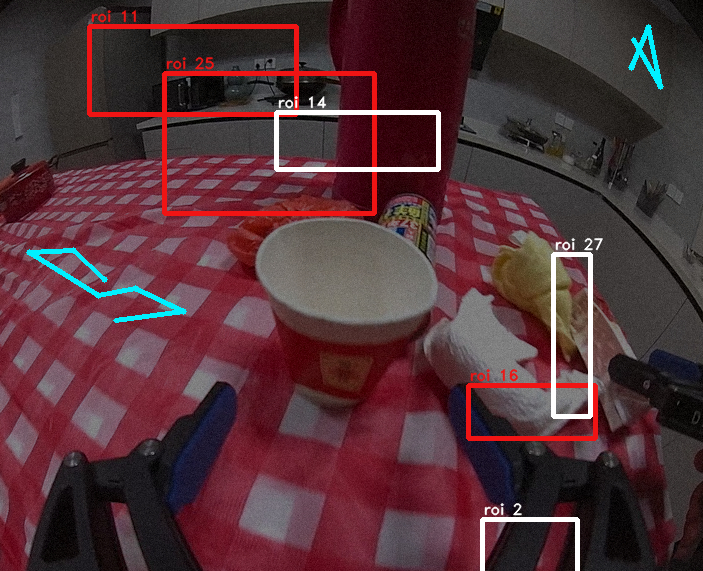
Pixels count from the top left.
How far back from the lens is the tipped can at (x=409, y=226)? 20.5 cm from the camera.
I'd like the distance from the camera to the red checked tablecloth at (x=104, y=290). The depth is 19.5 cm.
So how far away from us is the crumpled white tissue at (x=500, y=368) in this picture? I'd say 13.0 cm.
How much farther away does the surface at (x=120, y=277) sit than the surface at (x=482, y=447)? 13.0 cm more distance.
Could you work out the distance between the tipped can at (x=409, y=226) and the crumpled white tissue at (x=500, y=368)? Estimated: 11.6 cm.
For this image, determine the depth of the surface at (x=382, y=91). It's roughly 22.4 cm from the lens.
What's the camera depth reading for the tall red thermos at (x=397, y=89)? Roughly 21.9 cm.
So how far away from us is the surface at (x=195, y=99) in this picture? Somewhere near 145.9 cm.
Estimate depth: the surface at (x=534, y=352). 16.8 cm or so.
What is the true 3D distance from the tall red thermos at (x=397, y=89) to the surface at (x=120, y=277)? I get 29.6 cm.
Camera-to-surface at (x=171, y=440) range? 6.8 cm or so.
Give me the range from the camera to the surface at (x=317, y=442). About 13.3 cm from the camera.
